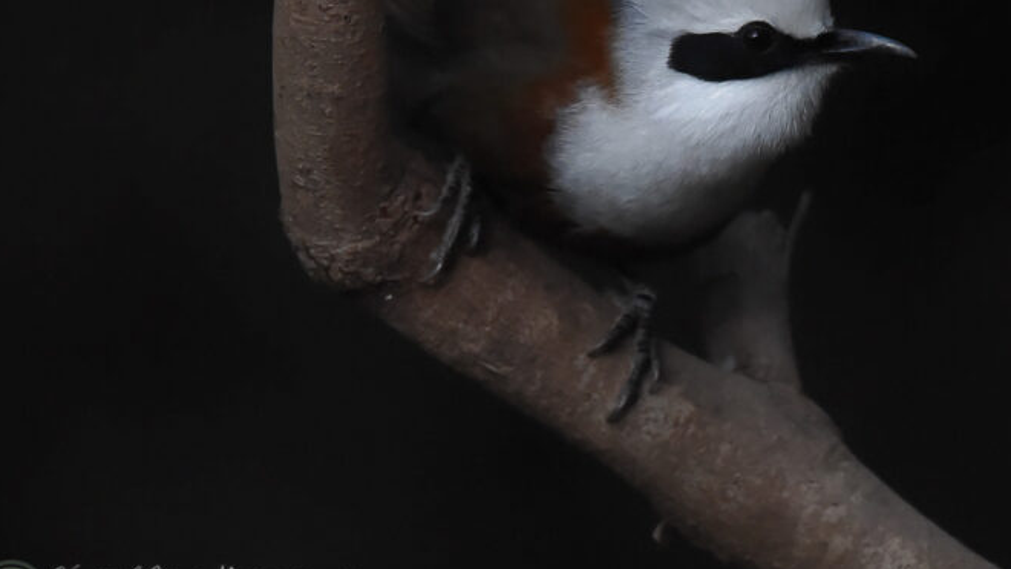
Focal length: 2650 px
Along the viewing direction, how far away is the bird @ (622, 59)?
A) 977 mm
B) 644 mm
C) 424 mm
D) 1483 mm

B

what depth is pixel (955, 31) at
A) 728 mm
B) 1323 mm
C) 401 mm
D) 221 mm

A

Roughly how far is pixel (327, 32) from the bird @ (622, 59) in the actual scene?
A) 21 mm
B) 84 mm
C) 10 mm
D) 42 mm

B

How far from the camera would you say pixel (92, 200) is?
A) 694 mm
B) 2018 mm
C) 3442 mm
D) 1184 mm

A

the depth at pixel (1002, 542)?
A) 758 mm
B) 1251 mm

A

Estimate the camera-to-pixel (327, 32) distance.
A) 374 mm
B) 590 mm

B

